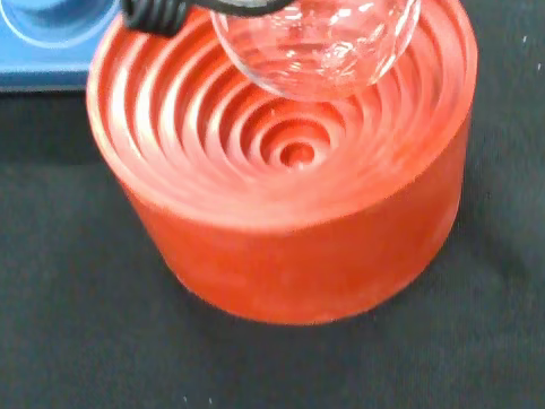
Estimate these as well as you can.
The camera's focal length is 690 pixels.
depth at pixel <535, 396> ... 0.163 metres
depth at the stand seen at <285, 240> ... 0.144 metres
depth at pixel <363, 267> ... 0.161 metres
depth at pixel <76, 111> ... 0.230 metres
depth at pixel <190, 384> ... 0.176 metres
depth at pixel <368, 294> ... 0.173 metres
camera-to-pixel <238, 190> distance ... 0.165 metres
